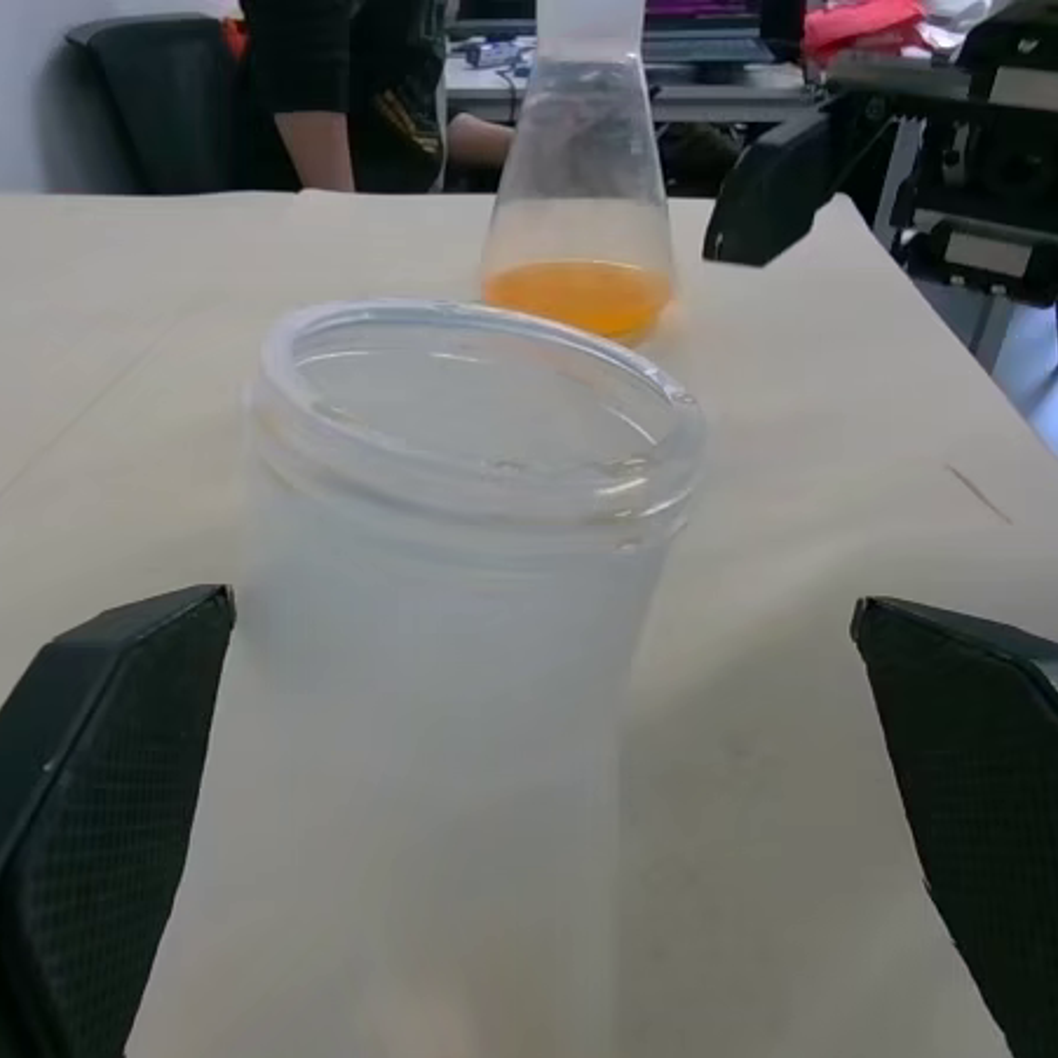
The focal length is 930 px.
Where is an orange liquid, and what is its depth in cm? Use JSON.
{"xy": [580, 285], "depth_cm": 38.0}
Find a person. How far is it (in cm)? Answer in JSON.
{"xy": [336, 90], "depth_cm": 91.0}
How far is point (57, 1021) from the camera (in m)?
0.061
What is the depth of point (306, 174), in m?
0.955
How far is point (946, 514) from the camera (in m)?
0.310
